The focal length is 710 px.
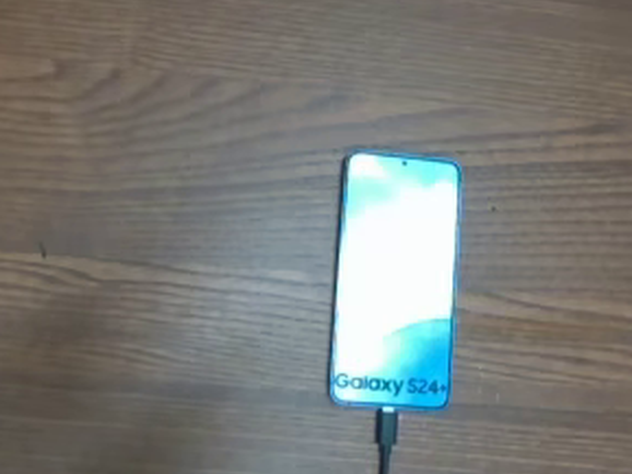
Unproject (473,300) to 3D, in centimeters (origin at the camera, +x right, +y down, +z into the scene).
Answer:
(10.0, 4.1, 46.4)

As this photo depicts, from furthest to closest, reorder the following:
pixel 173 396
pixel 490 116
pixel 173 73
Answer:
pixel 490 116, pixel 173 73, pixel 173 396

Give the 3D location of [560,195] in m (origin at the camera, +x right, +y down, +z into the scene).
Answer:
(0.161, -0.027, 0.484)

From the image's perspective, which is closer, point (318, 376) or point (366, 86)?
point (318, 376)

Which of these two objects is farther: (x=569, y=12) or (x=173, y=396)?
(x=569, y=12)

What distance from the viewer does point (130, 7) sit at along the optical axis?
45.1 cm

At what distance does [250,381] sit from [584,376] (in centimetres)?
21.7

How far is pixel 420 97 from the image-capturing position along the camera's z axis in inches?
18.78

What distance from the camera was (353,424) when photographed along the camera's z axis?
17.29 inches

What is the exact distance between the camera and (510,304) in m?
0.47

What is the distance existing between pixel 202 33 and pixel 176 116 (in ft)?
0.19

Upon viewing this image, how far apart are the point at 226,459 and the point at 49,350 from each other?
0.12 meters

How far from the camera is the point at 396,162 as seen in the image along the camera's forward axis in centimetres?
45.9

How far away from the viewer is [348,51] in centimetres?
47.3

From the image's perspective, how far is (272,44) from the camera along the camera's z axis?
46.4 cm

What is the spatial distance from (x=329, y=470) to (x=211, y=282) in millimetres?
136

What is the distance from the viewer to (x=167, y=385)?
423 millimetres

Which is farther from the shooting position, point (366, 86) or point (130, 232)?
point (366, 86)

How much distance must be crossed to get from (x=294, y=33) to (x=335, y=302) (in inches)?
6.95

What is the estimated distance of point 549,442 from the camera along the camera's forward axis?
18.11 inches

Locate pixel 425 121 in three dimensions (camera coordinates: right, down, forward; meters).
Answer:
(0.070, -0.075, 0.475)

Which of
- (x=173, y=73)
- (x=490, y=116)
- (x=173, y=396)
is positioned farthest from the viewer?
(x=490, y=116)

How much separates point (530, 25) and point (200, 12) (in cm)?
22.3
